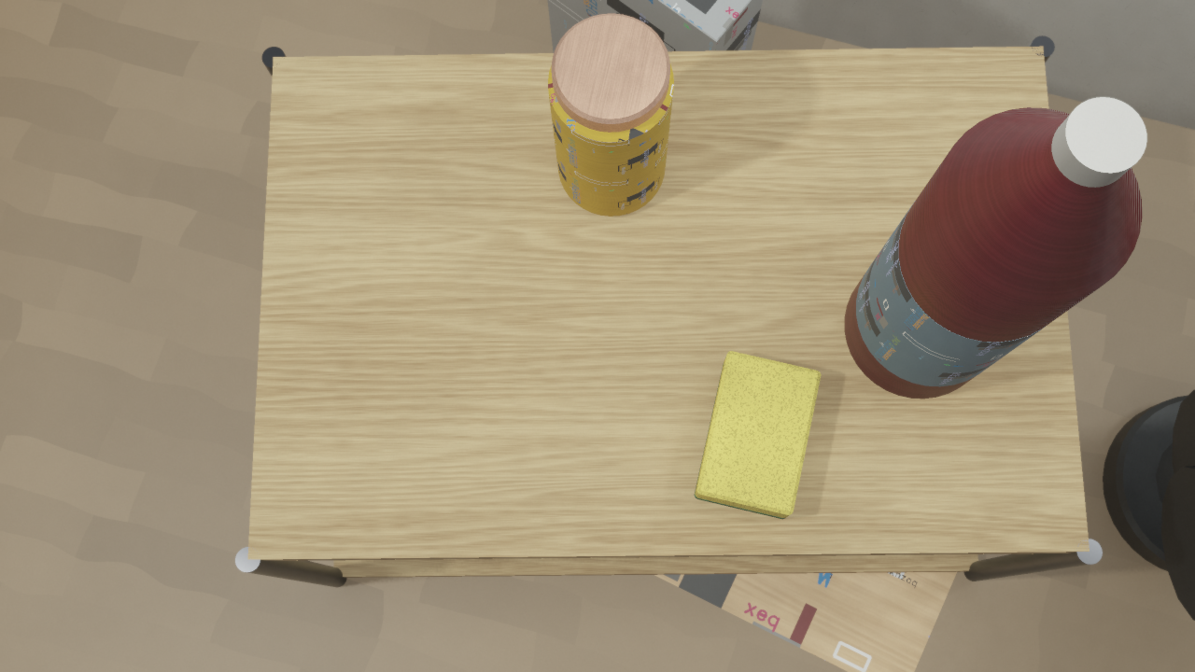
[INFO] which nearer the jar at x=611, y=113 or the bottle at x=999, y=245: the bottle
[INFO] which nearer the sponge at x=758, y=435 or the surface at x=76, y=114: the sponge at x=758, y=435
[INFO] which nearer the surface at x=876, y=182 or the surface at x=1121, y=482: the surface at x=876, y=182
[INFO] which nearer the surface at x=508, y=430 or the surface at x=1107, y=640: the surface at x=508, y=430
